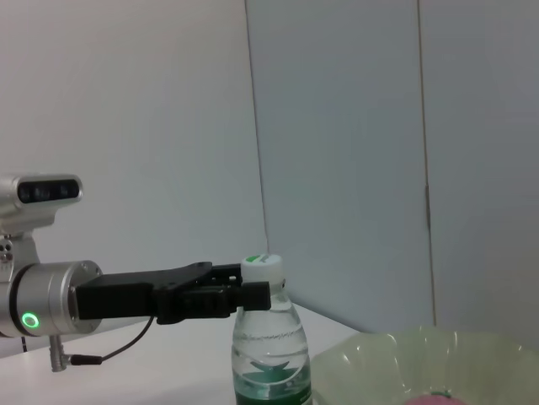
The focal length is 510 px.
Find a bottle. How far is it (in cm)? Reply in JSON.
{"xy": [268, 346], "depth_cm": 36.5}
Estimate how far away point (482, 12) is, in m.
0.467
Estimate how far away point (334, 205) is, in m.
0.711
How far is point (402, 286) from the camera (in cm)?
61.1
